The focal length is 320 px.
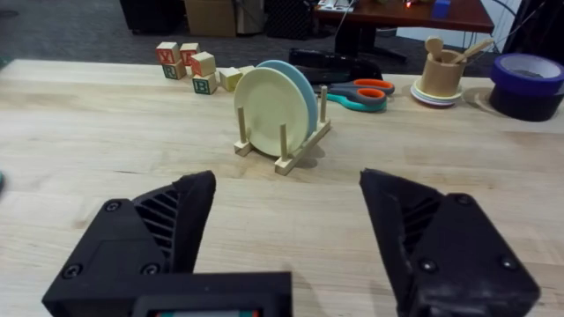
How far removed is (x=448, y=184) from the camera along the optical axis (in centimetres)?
40.1

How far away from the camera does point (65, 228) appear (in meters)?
0.35

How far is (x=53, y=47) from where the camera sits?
119.67 inches

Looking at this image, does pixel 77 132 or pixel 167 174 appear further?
pixel 77 132

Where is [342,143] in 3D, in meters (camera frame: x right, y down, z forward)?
(0.081, -0.014, 0.464)

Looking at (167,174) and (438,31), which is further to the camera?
(438,31)

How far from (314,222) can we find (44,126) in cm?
44.2

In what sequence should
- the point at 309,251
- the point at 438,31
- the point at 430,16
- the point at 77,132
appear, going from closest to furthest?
1. the point at 309,251
2. the point at 77,132
3. the point at 430,16
4. the point at 438,31

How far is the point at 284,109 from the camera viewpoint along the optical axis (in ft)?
1.27

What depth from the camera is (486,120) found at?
20.19 inches

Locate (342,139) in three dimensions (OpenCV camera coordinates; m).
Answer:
(0.083, -0.021, 0.471)

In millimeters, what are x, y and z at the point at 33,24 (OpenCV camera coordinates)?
(-2795, -1436, 3557)

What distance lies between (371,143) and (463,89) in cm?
25.5

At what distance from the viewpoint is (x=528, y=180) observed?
0.41 metres

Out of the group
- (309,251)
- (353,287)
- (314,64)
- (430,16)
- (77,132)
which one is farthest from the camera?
(430,16)

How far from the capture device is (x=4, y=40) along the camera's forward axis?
319.3cm

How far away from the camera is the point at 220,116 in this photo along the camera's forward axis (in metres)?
0.52

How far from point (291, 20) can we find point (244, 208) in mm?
2979

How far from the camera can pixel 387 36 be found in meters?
3.02

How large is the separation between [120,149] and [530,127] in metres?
0.61

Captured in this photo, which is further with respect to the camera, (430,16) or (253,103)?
(430,16)

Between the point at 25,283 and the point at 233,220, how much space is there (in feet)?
0.65

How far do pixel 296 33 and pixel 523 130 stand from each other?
9.400 ft
